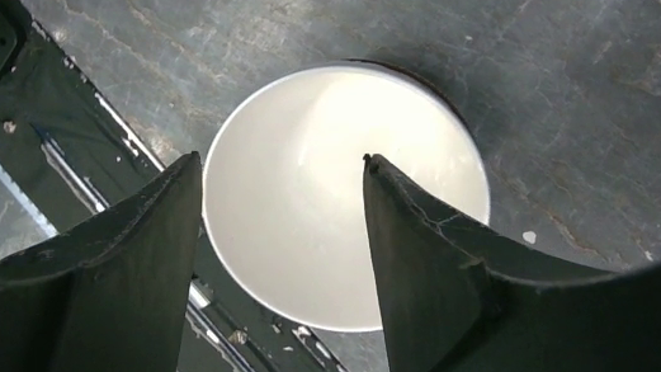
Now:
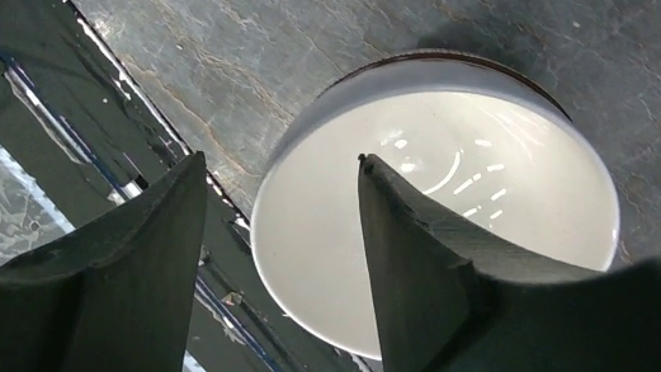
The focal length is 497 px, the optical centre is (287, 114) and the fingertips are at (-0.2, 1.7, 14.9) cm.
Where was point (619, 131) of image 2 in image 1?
[529, 122]
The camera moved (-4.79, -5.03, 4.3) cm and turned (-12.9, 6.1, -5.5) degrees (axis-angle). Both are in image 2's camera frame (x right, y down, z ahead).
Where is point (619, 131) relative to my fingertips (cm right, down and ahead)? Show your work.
In image 1: (529, 122)
Lens distortion: small
Corrected for the turn = (529, 122) rotated by (12.9, -6.1, 5.5) degrees = (473, 31)
Shift in x = 473 - 619 = -146 px
Pixels from centre = 473 - 287 = 186 px
Depth = (focal length × move right - pixels from centre × move ahead) / shift = (497 × (-4.79) - 186 × 4.3) / (-146) = (-2380.63 - 799.8) / (-146) = -3180.43 / (-146) = 21.8 cm
Right of the camera ≈ 14.8 cm
Down from the camera ≈ 0.7 cm
Offset = (right, down, depth) - fingertips = (14.8, 0.7, 21.8) - (-0.2, 1.7, 14.9) = (15.0, -1.0, 6.9) cm
Between the fingers? no
